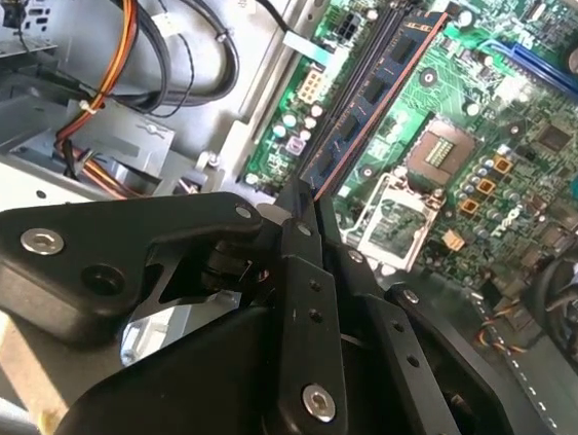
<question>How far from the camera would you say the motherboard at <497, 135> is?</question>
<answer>Approx. 285 millimeters.</answer>
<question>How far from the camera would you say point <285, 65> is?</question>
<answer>Approx. 271 millimeters.</answer>
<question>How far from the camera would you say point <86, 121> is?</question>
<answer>Approx. 235 millimeters.</answer>
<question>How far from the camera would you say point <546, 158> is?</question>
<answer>Approx. 294 millimeters.</answer>
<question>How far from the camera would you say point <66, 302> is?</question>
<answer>Approx. 62 millimeters.</answer>
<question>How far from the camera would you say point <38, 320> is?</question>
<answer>Approx. 64 millimeters.</answer>
